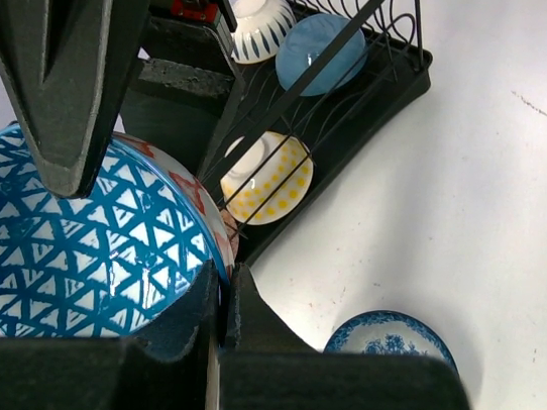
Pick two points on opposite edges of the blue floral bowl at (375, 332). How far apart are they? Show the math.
True span ≈ 9.4 cm
Edges: (338, 328), (445, 345)
Span in the image = √((445 − 338)² + (345 − 328)²) = 108 px
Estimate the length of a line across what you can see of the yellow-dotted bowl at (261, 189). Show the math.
True span ≈ 11.6 cm
Edges: (233, 216), (304, 145)
Span in the image = √((304 − 233)² + (216 − 145)²) = 100 px
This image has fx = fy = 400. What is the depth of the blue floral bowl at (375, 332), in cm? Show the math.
Depth = focal length × true span ÷ span in the image = 400 × 9.4 ÷ 108 = 34.8 cm
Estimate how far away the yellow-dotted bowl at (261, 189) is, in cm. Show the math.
Depth = focal length × true span ÷ span in the image = 400 × 11.6 ÷ 100 = 46.4 cm
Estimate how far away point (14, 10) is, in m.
0.111
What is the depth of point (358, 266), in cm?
44.8
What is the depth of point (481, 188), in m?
0.414
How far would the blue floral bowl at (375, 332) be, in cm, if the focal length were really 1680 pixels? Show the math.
Depth = focal length × true span ÷ span in the image = 1680 × 9.4 ÷ 108 = 146.2 cm
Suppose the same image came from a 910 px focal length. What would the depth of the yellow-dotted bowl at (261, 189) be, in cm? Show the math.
Depth = focal length × true span ÷ span in the image = 910 × 11.6 ÷ 100 = 105.6 cm
